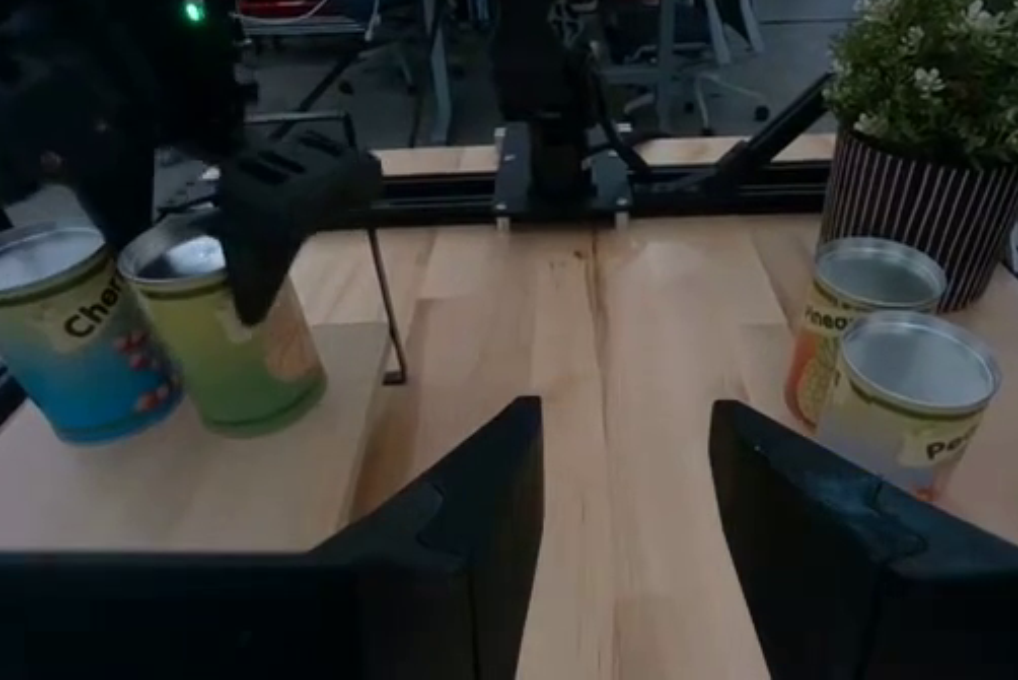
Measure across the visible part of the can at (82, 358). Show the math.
Physical size ≈ 11.4 cm
Edge pixels: (14, 228), (123, 434)
Apparent size = √((123 - 14)² + (434 - 228)²) = 233 px
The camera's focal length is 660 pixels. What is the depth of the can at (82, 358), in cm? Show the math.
Depth = focal length · physical size / apparent size = 660 · 11.4 / 233 = 32.3 cm
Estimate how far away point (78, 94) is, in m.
0.214
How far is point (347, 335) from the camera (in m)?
0.401
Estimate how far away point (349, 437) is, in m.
0.334
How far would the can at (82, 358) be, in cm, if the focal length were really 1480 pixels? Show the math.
Depth = focal length · physical size / apparent size = 1480 · 11.4 / 233 = 72.4 cm
